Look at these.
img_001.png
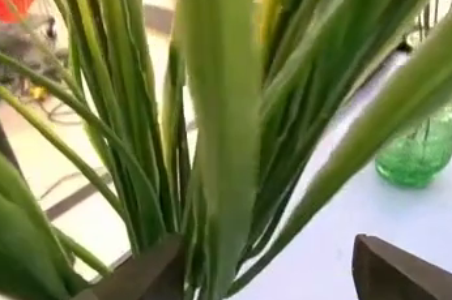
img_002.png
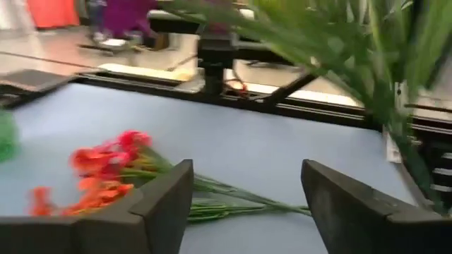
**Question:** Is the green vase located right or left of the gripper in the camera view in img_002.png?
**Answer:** left

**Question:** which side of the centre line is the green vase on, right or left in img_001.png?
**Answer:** right

